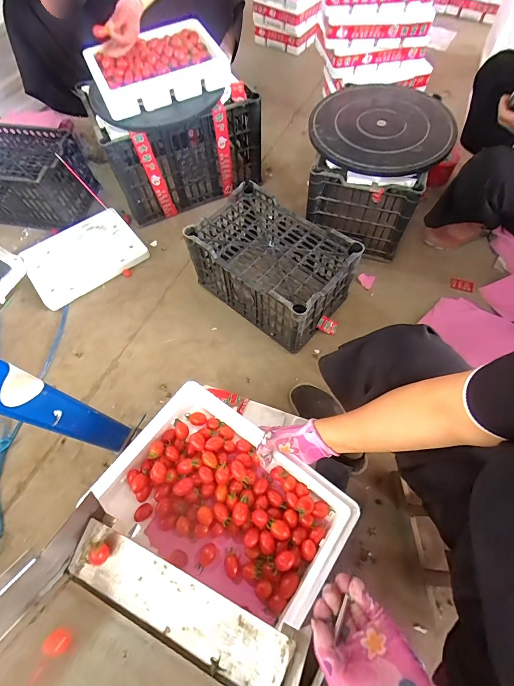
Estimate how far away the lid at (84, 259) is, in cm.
107.0
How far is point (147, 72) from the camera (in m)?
0.854
